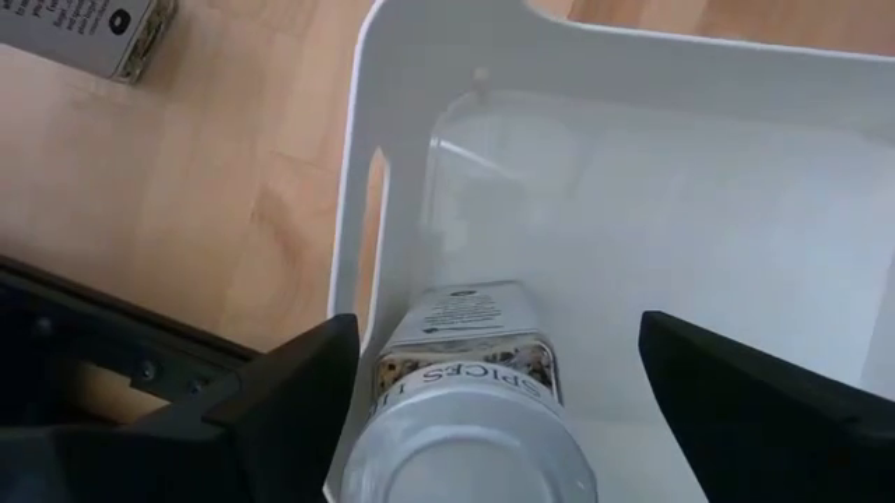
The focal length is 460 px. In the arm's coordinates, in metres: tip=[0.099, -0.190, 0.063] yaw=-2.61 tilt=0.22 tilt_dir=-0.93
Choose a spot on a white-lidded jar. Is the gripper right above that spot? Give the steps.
White-lidded jar: at (469, 405)
Going straight down, the gripper lands at: (493, 335)
Error right in the picture ≈ -0.006 m
Error up in the picture ≈ -0.002 m
Picture right, in the arm's axes = (cos(yaw), sin(yaw)) = (cos(-2.61), sin(-2.61)) = (-0.862, -0.507)
Picture up, in the arm's axes = (-sin(yaw), cos(yaw)) = (0.507, -0.862)
Move = error right * picture right + error up * picture up = -0.006 * (-0.862, -0.507) + (-0.002) * (0.507, -0.862) = (0.004, 0.005) m
Target = tip + move = (0.099, -0.190) + (0.004, 0.005) = (0.103, -0.185) m
Distance to move = sqrt(0.004^2 + 0.005^2) = 0.006 m
Lined up (within 0.02 m)? 0.006 < 0.02, so yes
